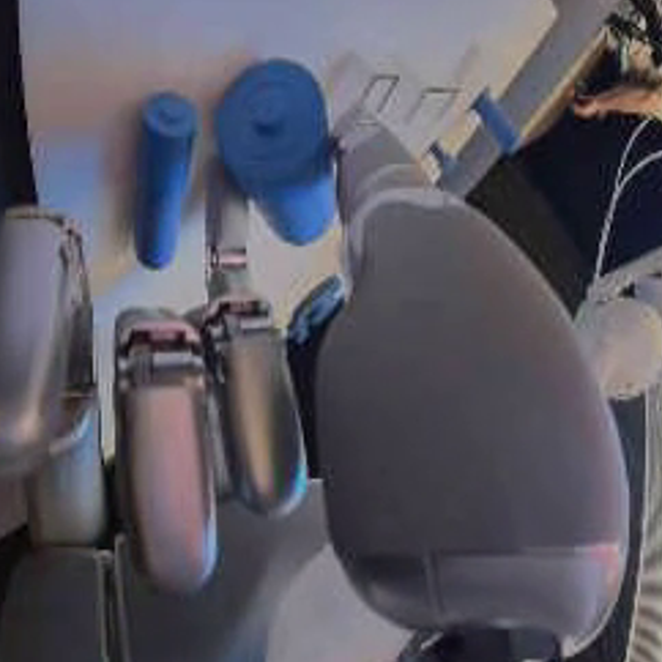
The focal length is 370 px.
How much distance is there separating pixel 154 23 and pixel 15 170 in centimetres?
4.8

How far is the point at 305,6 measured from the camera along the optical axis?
0.09m

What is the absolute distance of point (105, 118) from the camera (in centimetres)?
7.4

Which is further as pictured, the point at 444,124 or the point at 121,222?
the point at 444,124

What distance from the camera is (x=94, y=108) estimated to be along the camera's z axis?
69mm

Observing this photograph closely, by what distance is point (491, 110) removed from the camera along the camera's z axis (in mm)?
234

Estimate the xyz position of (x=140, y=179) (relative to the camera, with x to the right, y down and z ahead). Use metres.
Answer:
(-0.051, -0.032, 0.085)

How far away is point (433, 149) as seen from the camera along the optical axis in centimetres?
24.6

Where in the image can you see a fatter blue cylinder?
[283, 151]

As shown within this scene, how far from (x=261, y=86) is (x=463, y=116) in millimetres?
213

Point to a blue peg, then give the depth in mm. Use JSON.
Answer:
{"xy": [165, 179], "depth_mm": 85}

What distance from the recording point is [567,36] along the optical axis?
1.118 feet

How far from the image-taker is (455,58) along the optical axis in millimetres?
179

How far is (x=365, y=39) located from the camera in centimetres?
12.0

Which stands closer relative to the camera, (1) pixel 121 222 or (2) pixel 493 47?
(1) pixel 121 222

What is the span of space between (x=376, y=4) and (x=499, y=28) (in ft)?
0.44

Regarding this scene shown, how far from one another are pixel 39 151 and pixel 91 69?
0.069 feet

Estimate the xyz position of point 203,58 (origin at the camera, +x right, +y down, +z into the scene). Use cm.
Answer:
(-3.3, -5.7, 8.2)

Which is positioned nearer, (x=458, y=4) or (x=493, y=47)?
(x=458, y=4)
